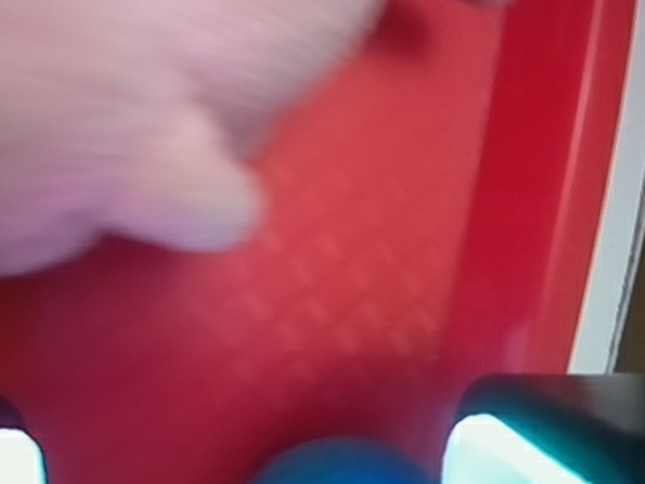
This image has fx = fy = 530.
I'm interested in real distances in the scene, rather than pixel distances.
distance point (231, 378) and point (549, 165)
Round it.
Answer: roughly 7 centimetres
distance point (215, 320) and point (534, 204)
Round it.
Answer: roughly 6 centimetres
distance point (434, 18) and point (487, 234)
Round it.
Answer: roughly 4 centimetres
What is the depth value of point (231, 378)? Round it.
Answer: roughly 9 centimetres
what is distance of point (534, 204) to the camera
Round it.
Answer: roughly 10 centimetres
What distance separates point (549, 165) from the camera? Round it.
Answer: roughly 10 centimetres
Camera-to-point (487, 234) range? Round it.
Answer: roughly 11 centimetres
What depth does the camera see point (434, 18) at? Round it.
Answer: roughly 10 centimetres
